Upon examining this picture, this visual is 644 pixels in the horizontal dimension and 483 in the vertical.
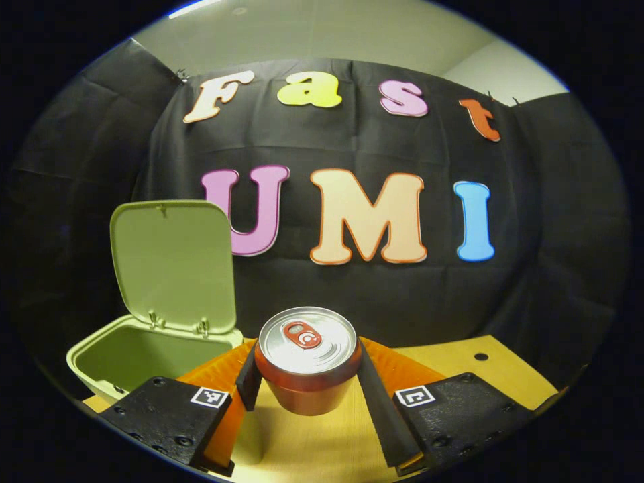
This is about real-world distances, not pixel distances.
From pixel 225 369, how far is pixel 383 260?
1.840 ft

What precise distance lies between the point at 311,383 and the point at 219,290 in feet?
0.69

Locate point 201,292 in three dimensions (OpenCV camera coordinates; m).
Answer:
(-0.161, 0.077, 0.248)

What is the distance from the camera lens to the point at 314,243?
23.98 inches

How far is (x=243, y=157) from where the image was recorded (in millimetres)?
596

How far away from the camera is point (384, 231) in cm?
59.3

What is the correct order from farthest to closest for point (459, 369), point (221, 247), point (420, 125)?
point (420, 125) > point (459, 369) > point (221, 247)

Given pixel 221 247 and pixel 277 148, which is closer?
pixel 221 247

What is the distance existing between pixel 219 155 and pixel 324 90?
17.65 inches

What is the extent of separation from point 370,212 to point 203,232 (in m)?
0.46

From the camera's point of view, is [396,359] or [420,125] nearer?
[396,359]

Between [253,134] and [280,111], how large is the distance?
13.3 centimetres

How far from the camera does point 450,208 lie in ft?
1.90

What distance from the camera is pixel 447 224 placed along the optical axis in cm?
58.2

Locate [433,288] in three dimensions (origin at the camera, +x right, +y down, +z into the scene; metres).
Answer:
(0.350, 0.164, 0.591)

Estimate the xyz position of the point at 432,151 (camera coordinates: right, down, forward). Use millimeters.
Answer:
(364, -331, 577)

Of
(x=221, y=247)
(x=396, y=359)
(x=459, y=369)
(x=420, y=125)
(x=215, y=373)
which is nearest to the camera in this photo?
(x=215, y=373)

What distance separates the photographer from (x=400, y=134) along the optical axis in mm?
583

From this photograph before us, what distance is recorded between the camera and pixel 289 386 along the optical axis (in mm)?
91

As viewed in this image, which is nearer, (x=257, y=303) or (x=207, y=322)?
(x=207, y=322)

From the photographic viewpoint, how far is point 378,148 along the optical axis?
59.0 cm

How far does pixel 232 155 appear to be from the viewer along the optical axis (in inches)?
23.54

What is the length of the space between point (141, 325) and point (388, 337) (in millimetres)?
678
